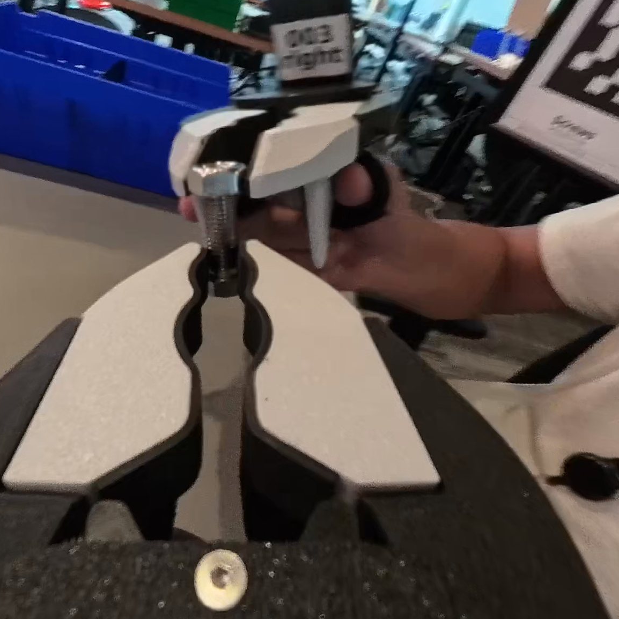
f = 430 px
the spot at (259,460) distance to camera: 0.073 m
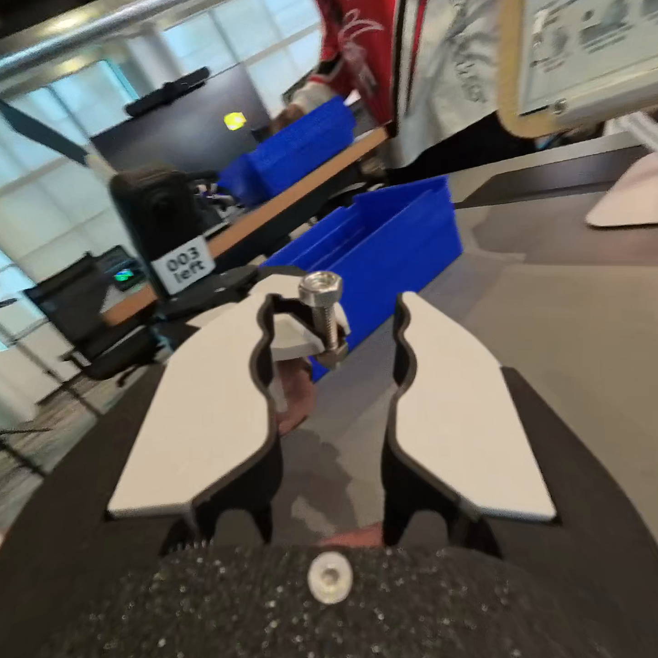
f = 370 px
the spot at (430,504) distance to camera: 0.068 m
